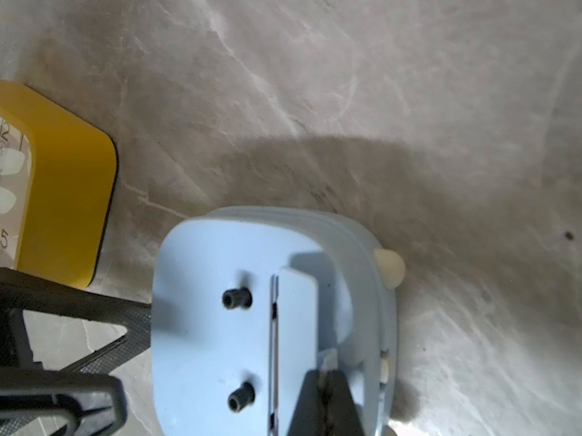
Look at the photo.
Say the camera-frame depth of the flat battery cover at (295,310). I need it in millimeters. Depth: 106 mm.
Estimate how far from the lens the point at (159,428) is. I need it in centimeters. The camera is 21.6 cm from the point at (159,428).
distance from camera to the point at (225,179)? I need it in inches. Its depth is about 7.0 in.
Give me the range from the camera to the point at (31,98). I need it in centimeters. Depth: 24.5 cm.
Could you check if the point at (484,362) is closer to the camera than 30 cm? yep
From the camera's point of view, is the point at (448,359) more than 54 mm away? yep
